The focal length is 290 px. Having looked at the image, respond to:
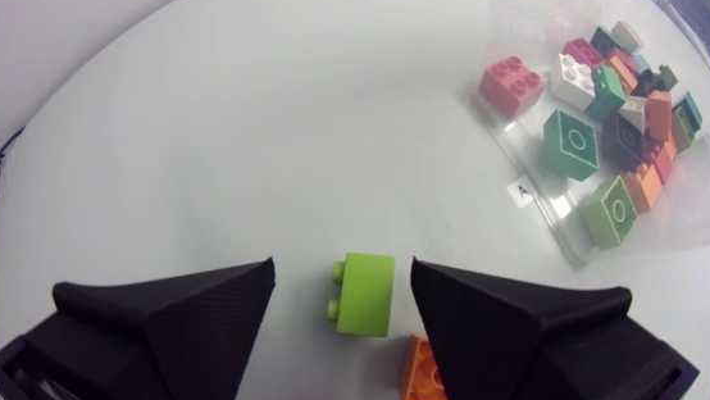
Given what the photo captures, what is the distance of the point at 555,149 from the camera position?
0.444 ft

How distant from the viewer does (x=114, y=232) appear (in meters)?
0.145

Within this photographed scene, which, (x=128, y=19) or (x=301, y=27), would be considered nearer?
(x=301, y=27)

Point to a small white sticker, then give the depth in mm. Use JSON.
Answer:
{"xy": [523, 186], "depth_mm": 149}

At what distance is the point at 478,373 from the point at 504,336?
1.5cm

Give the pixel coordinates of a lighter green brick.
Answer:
(611, 213)

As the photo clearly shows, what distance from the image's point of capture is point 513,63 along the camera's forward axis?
5.86 inches

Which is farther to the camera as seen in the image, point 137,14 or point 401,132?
point 137,14

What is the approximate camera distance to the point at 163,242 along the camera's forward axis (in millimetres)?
143

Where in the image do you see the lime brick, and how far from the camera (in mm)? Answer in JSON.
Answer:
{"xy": [364, 291], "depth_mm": 104}

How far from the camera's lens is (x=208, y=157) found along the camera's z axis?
0.527 ft

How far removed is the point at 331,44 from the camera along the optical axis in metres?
0.189

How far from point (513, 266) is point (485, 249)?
0.019m

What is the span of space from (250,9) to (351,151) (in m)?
0.183

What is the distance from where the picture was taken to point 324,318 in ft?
0.425

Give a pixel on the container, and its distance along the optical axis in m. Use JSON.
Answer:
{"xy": [506, 149], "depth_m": 0.157}

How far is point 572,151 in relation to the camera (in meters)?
0.132

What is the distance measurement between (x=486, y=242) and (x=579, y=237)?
0.223 feet

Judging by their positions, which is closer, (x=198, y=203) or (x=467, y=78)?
(x=198, y=203)

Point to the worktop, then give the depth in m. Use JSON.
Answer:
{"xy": [200, 135], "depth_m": 0.166}

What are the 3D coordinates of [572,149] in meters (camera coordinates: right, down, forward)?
(0.125, -0.028, 0.131)

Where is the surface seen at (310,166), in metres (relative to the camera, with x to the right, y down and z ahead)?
(-0.024, -0.018, 0.156)
